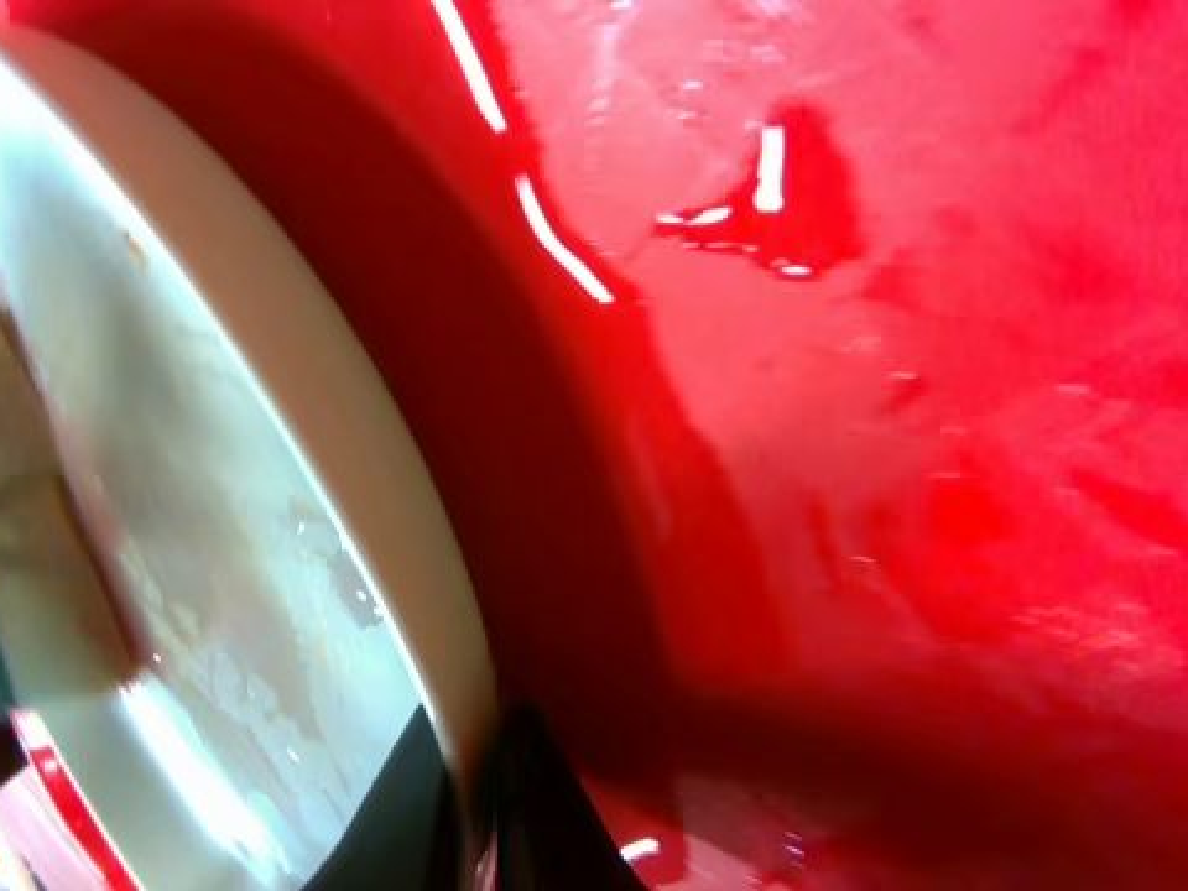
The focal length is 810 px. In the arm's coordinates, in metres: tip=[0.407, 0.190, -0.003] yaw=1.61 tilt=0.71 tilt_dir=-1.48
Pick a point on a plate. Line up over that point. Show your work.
Plate: at (263, 471)
Spot straight below the gripper: (503, 713)
Gap right in the picture ≈ -0.043 m
Gap up in the picture ≈ 0.020 m
Picture right, in the arm's axes = (cos(yaw), sin(yaw)) = (cos(1.61), sin(1.61)) = (-0.039, 0.999)
Picture up, in the arm's axes = (-sin(yaw), cos(yaw)) = (-0.999, -0.039)
Move = gap right × picture right + gap up × picture up = -0.043 × (-0.039, 0.999) + 0.020 × (-0.999, -0.039) = (-0.018, -0.044) m
Target = tip + move = (0.407, 0.190) + (-0.018, -0.044) = (0.389, 0.146) m
Distance to move = √((-0.018)² + (-0.044)²) = 0.048 m
Already lined up (within 0.02 m)? 0.048 ≥ 0.02, so no
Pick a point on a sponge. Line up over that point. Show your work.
Sponge: at (6, 496)
Spot straight below the gripper: (503, 713)
Gap right in the picture ≈ -0.126 m
Gap up in the picture ≈ -0.012 m (measured in the arm's xy plane; from this camera angle, the point appears above the landing spot)
Picture right, in the arm's axes = (cos(yaw), sin(yaw)) = (cos(1.61), sin(1.61)) = (-0.039, 0.999)
Picture up, in the arm's axes = (-sin(yaw), cos(yaw)) = (-0.999, -0.039)
Move = gap right × picture right + gap up × picture up = -0.126 × (-0.039, 0.999) + (-0.012) × (-0.999, -0.039) = (0.017, -0.125) m
Target = tip + move = (0.407, 0.190) + (0.017, -0.125) = (0.424, 0.065) m
Distance to move = √(0.017² + (-0.125)²) = 0.126 m
Already lined up (within 0.02 m)? 0.126 ≥ 0.02, so no
